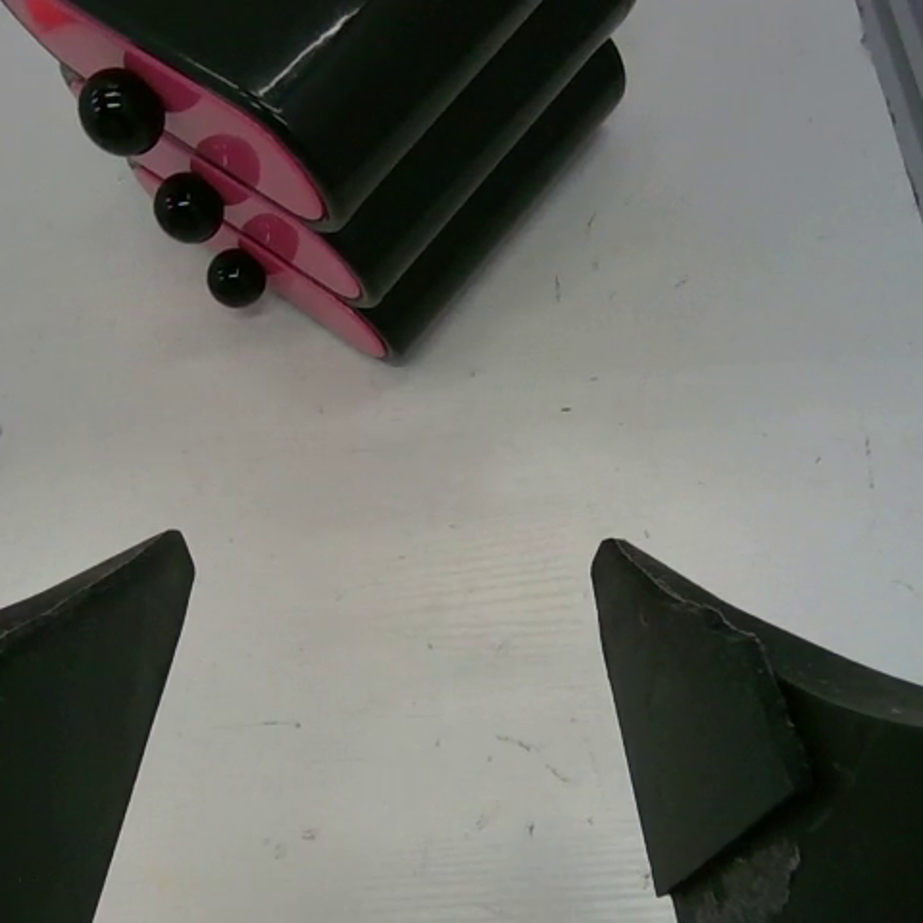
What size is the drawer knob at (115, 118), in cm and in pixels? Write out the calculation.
Real size ~ 2.9 cm
Opposite edges: (93, 141), (149, 85)
Apparent size = sqrt((149 - 93)**2 + (141 - 85)**2) = 79 px
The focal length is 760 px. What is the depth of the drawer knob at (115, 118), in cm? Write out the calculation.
Distance = focal length * real size / apparent size = 760 * 2.9 / 79 = 27.9 cm
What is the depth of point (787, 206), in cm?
39.5
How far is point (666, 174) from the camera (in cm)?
41.1
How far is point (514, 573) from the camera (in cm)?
36.1
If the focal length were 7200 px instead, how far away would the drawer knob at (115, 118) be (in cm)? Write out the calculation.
Distance = focal length * real size / apparent size = 7200 * 2.9 / 79 = 264.3 cm
